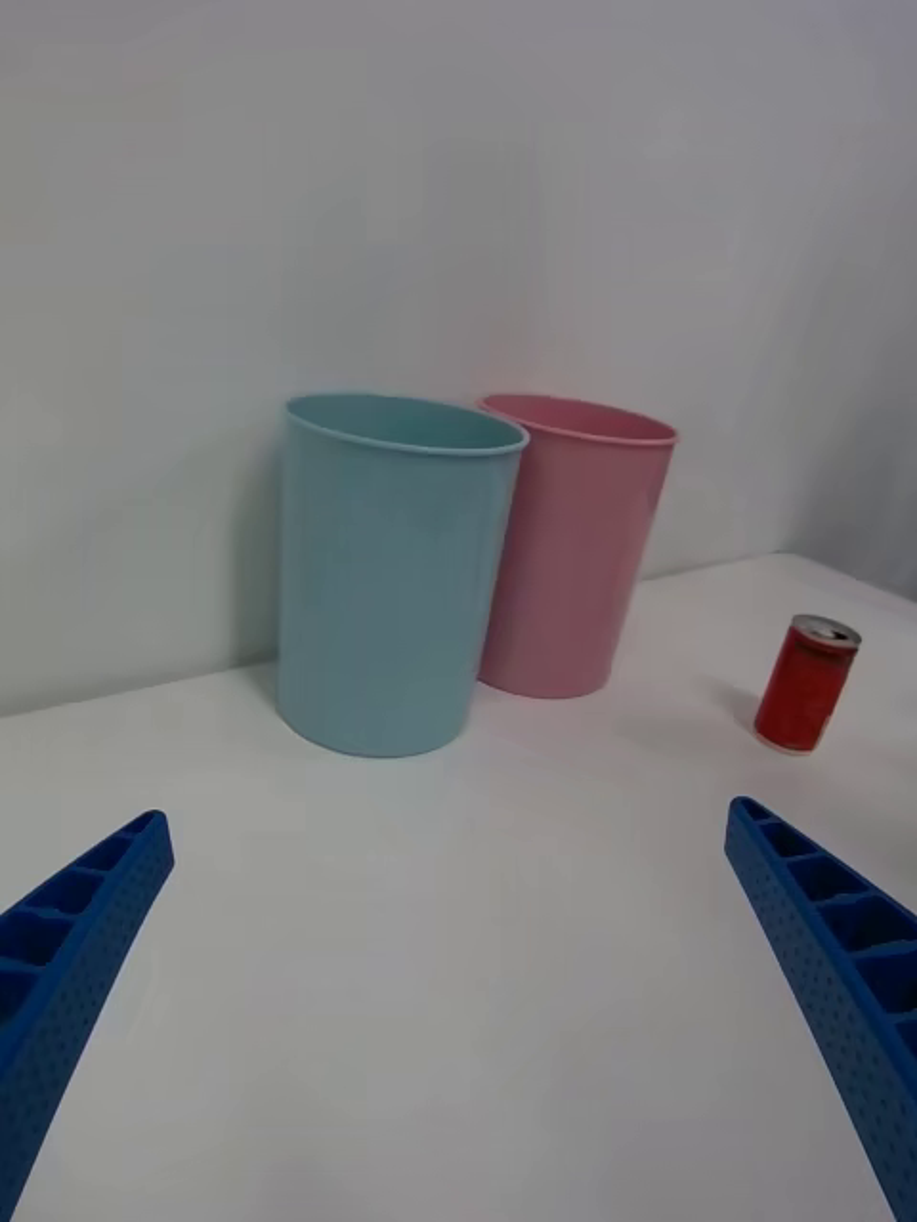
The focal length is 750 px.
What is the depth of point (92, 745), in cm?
47.5
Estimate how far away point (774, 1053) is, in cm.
34.0
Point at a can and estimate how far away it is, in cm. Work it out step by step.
Location: (812, 663)
Opposite edges: (780, 749), (830, 619)
Apparent size = sqrt((830 - 780)**2 + (749 - 619)**2) = 139 px
Physical size ~ 10.9 cm
Depth = focal length * physical size / apparent size = 750 * 10.9 / 139 = 58.8 cm
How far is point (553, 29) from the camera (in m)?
0.556
